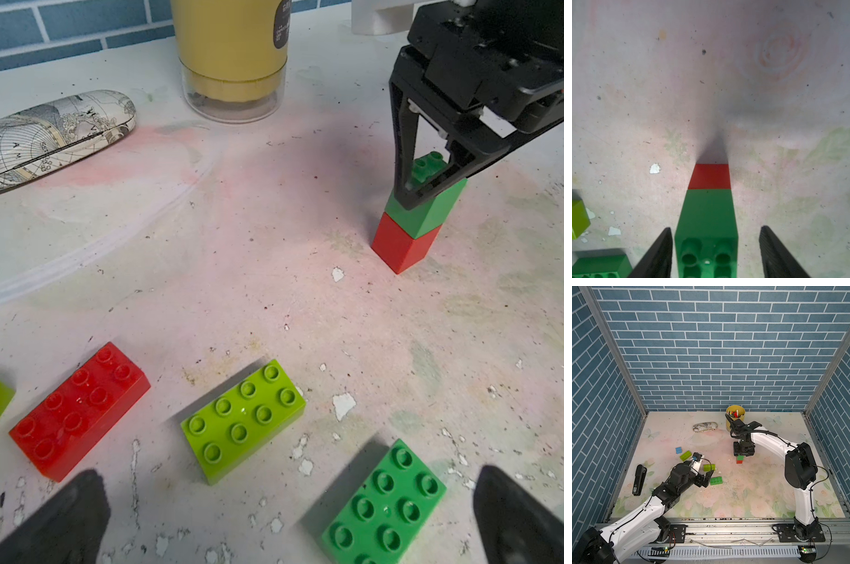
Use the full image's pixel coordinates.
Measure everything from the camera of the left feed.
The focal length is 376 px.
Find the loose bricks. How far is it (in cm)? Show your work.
Pixel: (79, 410)
Edge pixels: (57, 387), (104, 435)
Apparent size = √((104 − 57)² + (435 − 387)²) = 67 px
Actual size ≈ 3.6 cm
Depth = focal length × actual size ÷ apparent size = 376 × 3.6 ÷ 67 = 20.2 cm
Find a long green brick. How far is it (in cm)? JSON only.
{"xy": [381, 509], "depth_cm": 18.7}
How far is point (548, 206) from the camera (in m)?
0.36
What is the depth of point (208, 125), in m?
0.39
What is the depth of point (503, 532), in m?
0.08
